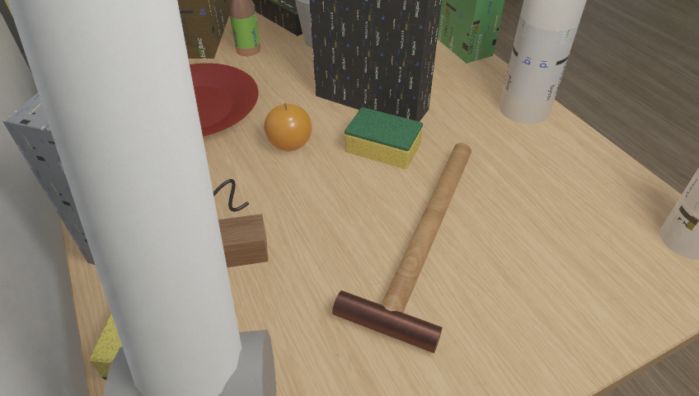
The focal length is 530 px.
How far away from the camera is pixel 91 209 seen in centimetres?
23.7

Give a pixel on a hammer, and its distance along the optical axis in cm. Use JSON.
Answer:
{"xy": [409, 271], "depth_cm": 56.7}

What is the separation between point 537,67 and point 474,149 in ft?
0.452

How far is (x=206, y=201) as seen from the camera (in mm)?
261

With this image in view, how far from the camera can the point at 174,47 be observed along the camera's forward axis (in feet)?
0.732

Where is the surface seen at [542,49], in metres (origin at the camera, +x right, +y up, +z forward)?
(0.256, 0.197, 0.697)

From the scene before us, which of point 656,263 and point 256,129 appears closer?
point 656,263

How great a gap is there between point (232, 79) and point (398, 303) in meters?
0.492

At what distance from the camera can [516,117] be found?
0.782 m

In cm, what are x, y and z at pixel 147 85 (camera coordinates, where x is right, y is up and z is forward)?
(-8.3, 4.6, 21.6)

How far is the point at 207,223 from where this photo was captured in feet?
0.863

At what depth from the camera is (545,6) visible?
660 millimetres

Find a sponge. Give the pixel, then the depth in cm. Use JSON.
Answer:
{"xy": [383, 138], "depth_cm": 70.2}

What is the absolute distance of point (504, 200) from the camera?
675 millimetres

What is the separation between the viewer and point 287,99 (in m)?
0.833

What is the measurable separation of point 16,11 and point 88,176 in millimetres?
69

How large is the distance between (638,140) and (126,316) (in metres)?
1.798

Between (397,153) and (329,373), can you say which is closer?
(329,373)

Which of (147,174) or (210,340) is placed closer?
(147,174)
